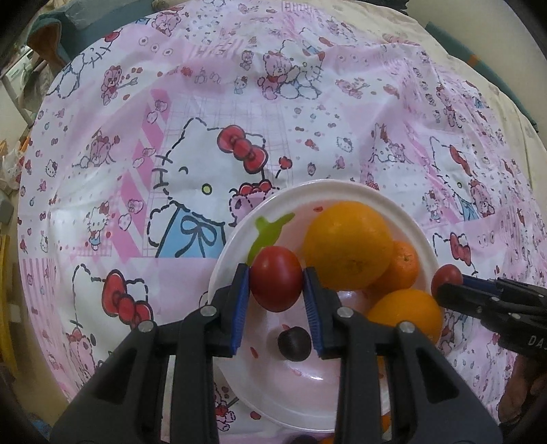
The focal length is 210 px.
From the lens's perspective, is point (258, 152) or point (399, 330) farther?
point (258, 152)

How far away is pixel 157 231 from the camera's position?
0.134 metres

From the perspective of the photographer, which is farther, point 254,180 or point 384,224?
point 254,180

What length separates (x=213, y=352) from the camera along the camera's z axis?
0.065 m

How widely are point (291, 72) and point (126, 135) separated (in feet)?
0.671

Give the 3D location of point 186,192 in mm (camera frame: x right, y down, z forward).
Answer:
(-69, -21, 152)

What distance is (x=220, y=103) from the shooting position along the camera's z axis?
193 millimetres

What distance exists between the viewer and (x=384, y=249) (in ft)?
0.405

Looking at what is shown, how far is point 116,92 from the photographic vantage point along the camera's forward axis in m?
0.166

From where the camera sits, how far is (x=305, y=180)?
0.169m

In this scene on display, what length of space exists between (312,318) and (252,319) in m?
0.059

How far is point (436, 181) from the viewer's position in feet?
0.683

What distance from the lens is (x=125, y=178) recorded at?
0.462 feet

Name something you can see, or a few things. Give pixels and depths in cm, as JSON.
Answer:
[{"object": "red tomato", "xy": [276, 278], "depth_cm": 10.6}, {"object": "dark grape", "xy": [294, 343], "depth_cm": 12.1}, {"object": "white plate", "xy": [342, 191], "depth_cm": 16.6}]

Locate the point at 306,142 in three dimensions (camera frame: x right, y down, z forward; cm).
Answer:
(2.9, -6.9, 18.2)

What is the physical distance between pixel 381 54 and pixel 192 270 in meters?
0.425

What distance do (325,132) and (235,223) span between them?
12.4 centimetres

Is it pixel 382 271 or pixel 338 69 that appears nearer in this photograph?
pixel 382 271
